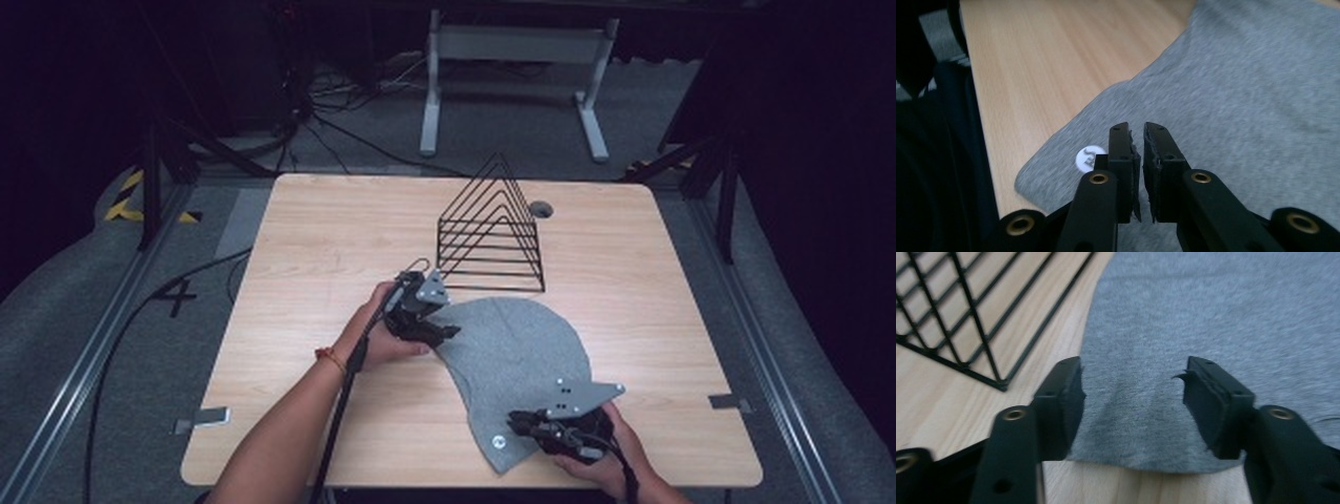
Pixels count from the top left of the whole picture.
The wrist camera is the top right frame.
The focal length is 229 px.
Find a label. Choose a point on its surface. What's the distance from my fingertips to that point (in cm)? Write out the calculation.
Where the fingertips would meet: at (1135, 138), depth ≈ 11.2 cm
Label: at (1084, 158), depth ≈ 13.9 cm
Ahead = object depth - fingertip depth = 13.9 - 11.2 = 2.7 cm
Right of the fingertips ≈ -2.9 cm
Down from the fingertips ≈ 1.3 cm
Total distance = √(ahead² + right² + down²) = √(2.7² + (-2.9)² + 1.3²) = 4.2 cm
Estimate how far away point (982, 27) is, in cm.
21.2
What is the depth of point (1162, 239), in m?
0.103
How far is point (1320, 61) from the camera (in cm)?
16.9
